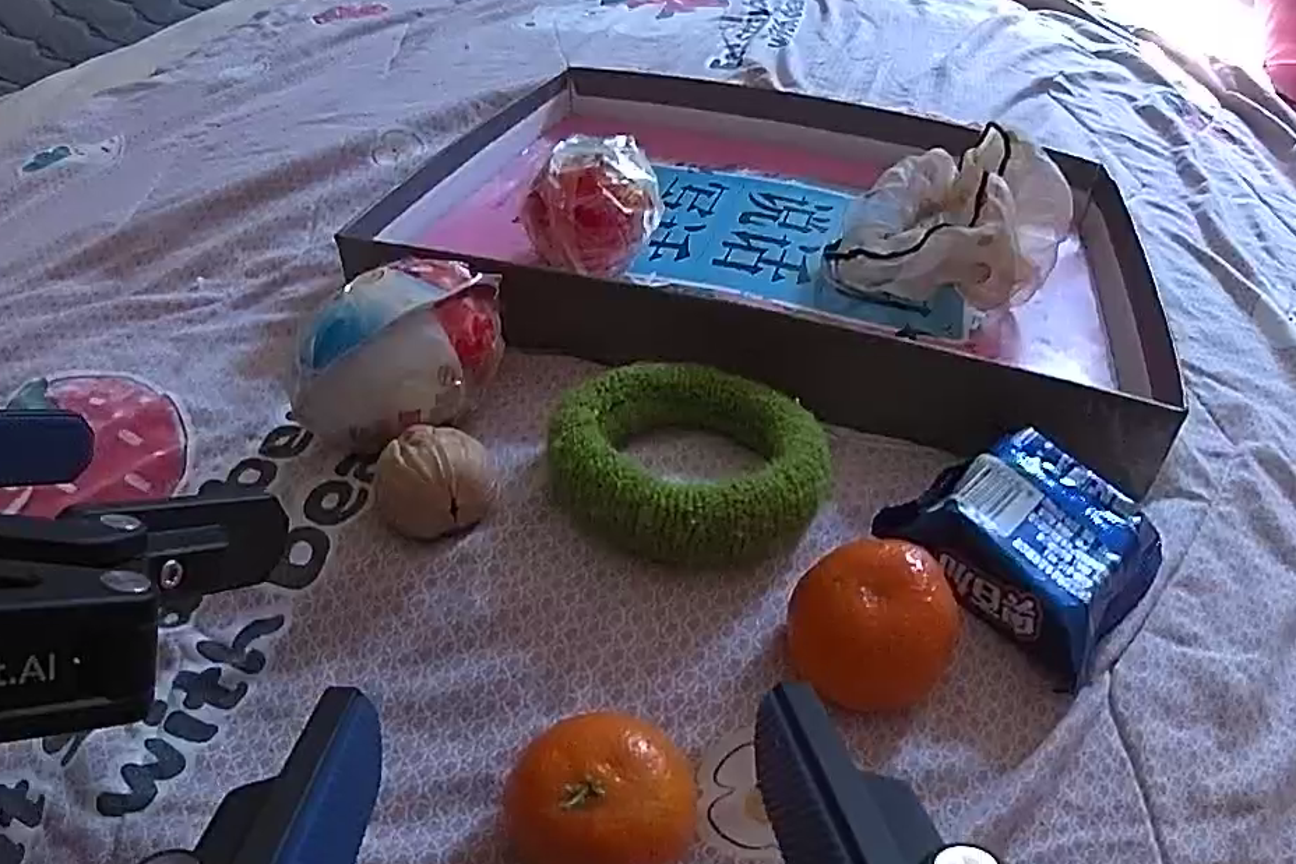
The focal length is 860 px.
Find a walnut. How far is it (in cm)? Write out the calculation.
Location: (433, 482)
Opposite edges: (373, 483), (499, 483)
Apparent span = 499 - 373 = 126 px
Actual span ≈ 3.3 cm
Depth = focal length * actual span / apparent span = 860 * 3.3 / 126 = 22.5 cm
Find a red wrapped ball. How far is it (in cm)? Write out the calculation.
Location: (587, 207)
Opposite edges: (532, 183), (657, 222)
Apparent span = sqrt((657 - 532)^2 + (222 - 183)^2) = 131 px
Actual span ≈ 4.7 cm
Depth = focal length * actual span / apparent span = 860 * 4.7 / 131 = 30.9 cm
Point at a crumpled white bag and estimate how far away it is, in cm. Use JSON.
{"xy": [961, 221], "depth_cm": 28.4}
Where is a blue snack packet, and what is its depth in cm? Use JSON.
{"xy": [1038, 549], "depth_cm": 19.3}
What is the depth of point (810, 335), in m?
0.250
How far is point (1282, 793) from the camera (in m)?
0.151
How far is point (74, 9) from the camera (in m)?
0.653
